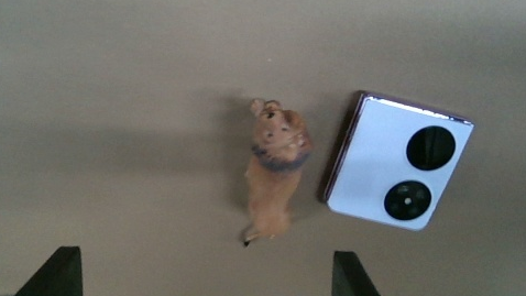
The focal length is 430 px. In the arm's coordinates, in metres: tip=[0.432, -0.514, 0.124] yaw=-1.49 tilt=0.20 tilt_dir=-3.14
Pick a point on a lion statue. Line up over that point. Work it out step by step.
Lion statue: pixel (274, 167)
Where the gripper would land: (222, 151)
Error right in the image ≈ 0.030 m
Error up in the image ≈ 0.020 m (measured parallel to the ground, though from here the point appears below the landing spot)
Image right, in the arm's axes = (cos(yaw), sin(yaw)) = (cos(-1.49), sin(-1.49)) = (0.081, -0.997)
Image up, in the arm's axes = (-sin(yaw), cos(yaw)) = (0.997, 0.081)
Move = error right * image right + error up * image up = 0.030 * (0.081, -0.997) + 0.020 * (0.997, 0.081) = (0.022, -0.028) m
New position = tip + move = (0.432, -0.514) + (0.022, -0.028) = (0.454, -0.542) m
Distance to move = sqrt(0.022^2 + (-0.028)^2) = 0.036 m
Lined up before moving (within 0.02 m)? 0.036 >= 0.02, so no
